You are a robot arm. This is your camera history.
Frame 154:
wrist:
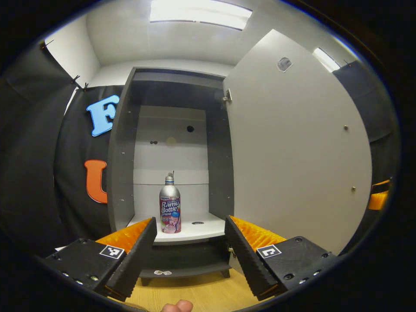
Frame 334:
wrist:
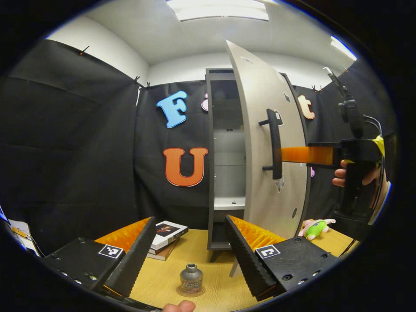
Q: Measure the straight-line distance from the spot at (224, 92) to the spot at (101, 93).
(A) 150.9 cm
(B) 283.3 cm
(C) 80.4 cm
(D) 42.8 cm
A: (C)
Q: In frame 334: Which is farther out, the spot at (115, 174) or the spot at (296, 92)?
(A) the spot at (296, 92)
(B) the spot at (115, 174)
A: (A)
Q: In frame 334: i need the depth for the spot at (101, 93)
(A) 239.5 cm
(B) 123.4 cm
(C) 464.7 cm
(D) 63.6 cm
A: (D)
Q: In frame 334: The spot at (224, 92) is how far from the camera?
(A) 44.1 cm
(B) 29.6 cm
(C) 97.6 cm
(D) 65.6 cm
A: (D)
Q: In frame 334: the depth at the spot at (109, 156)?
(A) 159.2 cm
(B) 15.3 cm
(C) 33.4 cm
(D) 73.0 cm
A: (D)
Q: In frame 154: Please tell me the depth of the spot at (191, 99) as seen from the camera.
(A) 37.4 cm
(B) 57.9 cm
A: (B)
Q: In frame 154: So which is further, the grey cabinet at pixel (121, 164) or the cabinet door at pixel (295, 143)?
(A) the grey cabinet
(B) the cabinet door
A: (A)
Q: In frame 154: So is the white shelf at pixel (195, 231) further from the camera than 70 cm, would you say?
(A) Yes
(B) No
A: (B)
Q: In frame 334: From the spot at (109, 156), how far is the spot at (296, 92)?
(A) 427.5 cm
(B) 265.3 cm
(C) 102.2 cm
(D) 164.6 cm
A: (D)
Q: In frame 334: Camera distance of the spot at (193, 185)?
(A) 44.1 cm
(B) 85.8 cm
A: (B)
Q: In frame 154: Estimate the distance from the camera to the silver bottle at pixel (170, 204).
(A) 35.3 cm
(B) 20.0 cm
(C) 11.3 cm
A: (A)
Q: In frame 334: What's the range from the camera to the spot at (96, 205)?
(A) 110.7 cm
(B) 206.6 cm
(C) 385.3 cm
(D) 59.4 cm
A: (D)
